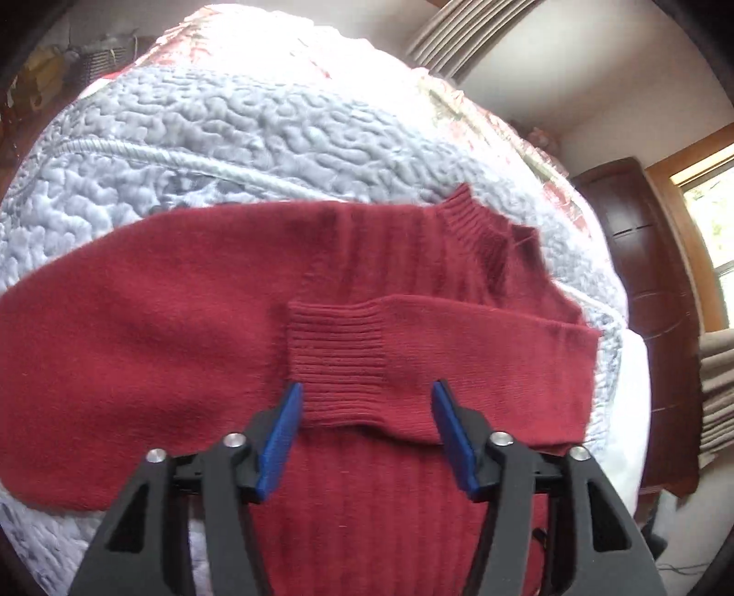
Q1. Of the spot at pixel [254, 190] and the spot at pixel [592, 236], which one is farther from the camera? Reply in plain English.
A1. The spot at pixel [592, 236] is deeper.

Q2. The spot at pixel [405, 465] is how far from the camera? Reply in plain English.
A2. It's roughly 185 mm from the lens.

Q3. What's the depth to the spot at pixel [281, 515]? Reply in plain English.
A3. 126 mm or so.

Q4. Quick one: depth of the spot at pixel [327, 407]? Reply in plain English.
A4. About 163 mm.

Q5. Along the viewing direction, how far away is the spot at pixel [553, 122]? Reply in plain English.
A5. About 1272 mm.

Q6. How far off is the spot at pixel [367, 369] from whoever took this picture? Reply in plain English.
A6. 186 mm or so.

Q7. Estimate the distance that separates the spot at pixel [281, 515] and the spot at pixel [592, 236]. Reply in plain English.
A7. Roughly 1324 mm.

